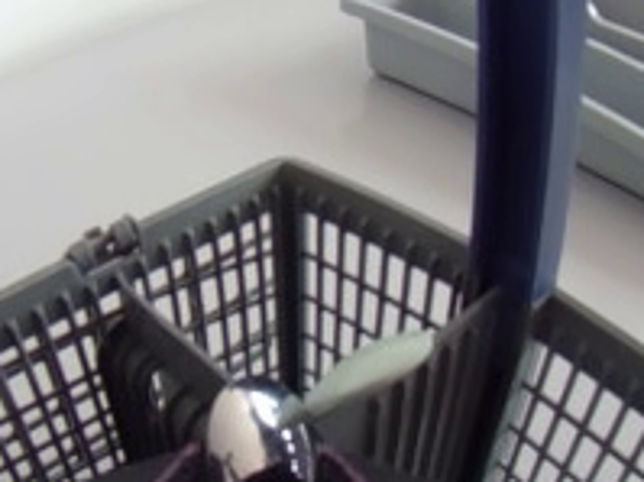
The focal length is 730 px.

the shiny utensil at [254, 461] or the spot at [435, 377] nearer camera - the shiny utensil at [254, 461]
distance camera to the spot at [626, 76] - 17.5 inches
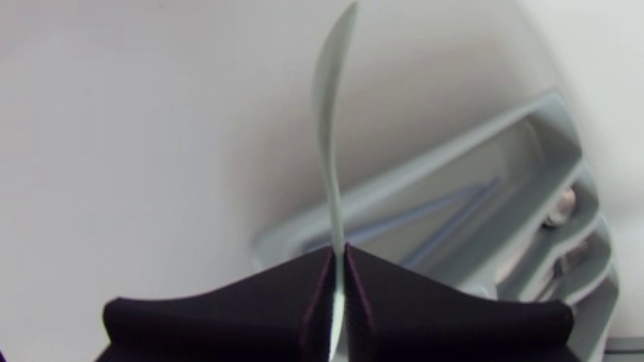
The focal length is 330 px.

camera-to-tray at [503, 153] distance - 11.8 inches
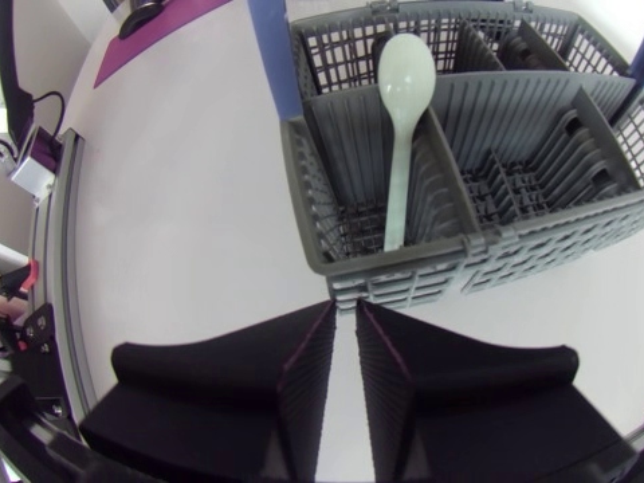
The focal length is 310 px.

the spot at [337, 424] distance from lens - 7.1 inches
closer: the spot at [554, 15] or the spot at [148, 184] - the spot at [554, 15]
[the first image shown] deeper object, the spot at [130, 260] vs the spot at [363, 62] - the spot at [363, 62]
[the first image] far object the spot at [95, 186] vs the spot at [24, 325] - the spot at [95, 186]
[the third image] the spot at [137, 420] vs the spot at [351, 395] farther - the spot at [351, 395]
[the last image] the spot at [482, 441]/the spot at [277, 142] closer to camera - the spot at [482, 441]
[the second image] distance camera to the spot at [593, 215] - 10.7 inches
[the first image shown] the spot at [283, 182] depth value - 7.7 inches
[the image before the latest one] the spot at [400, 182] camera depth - 7.4 inches
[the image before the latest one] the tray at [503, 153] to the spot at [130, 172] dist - 12.7 inches
